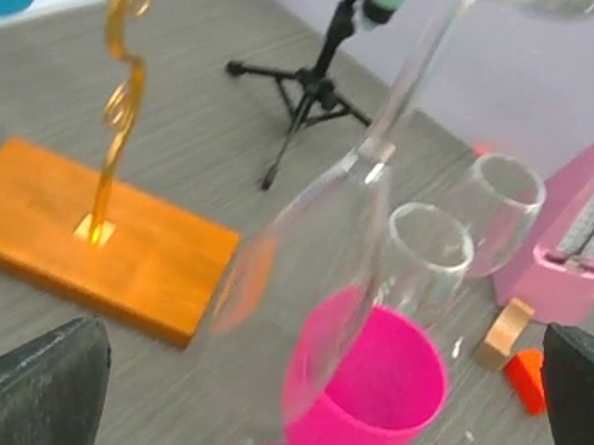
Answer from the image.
Input: For this image, is the surface at [18, 64] less than 36 cm away from the camera?
(A) Yes (B) No
Output: B
Input: Please give distance of the surface at [587, 257] from the surface at [149, 226].
(A) 19 cm (B) 9 cm (C) 40 cm
Output: C
Input: What distance separates the surface at [149, 226] from the camera?
(A) 123 cm (B) 16 cm (C) 62 cm (D) 31 cm
Output: C
Input: Who's farther from the camera here, the surface at [587, 257] or the surface at [192, 430]?
(A) the surface at [192, 430] (B) the surface at [587, 257]
Output: B
